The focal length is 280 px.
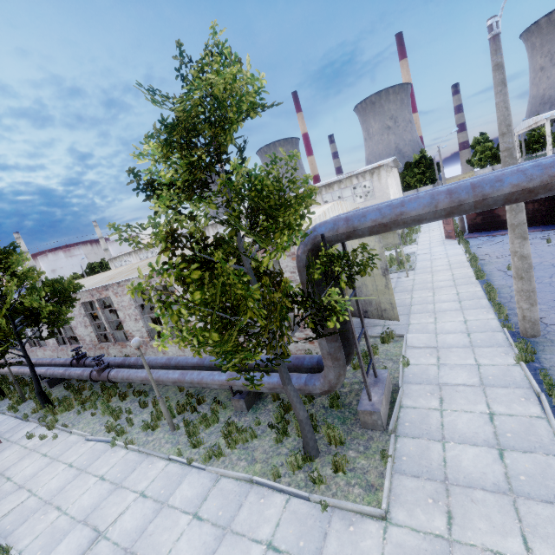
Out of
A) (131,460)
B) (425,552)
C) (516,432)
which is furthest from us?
(131,460)

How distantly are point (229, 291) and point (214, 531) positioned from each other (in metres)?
5.08

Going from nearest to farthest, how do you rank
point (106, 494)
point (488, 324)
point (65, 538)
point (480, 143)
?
point (65, 538) < point (106, 494) < point (488, 324) < point (480, 143)

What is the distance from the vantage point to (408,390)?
316 inches

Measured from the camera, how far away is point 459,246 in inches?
817

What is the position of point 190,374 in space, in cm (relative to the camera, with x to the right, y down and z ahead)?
(-322, 357, 1025)

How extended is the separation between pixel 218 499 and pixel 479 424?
6.26 metres

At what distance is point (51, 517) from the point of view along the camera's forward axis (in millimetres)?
7367

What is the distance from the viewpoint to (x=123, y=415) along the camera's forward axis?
11.3 metres

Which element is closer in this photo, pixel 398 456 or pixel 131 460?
pixel 398 456

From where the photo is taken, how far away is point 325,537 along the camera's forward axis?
16.7 ft

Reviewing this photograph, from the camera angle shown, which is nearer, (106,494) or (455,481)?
(455,481)

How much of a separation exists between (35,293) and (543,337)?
2088cm

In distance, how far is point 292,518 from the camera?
557 centimetres

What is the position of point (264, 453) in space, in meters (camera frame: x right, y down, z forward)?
(-0.33, 4.66, 7.33)

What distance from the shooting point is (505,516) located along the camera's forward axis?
461 centimetres

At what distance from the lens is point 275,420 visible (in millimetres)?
8289

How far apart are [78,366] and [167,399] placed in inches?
388

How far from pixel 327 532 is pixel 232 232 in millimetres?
5822

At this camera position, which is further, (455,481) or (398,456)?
(398,456)

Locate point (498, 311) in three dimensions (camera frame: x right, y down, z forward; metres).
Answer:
(8.23, 1.28, 10.34)

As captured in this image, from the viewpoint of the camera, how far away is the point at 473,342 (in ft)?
30.5

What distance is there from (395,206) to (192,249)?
4097mm
